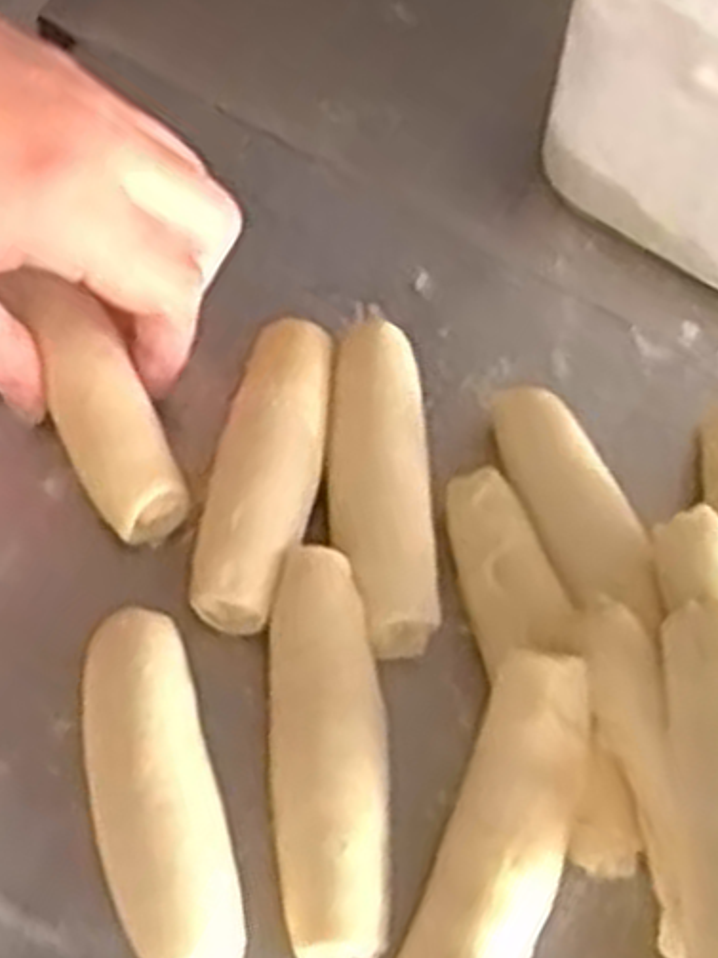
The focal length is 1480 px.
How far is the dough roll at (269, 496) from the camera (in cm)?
44.0
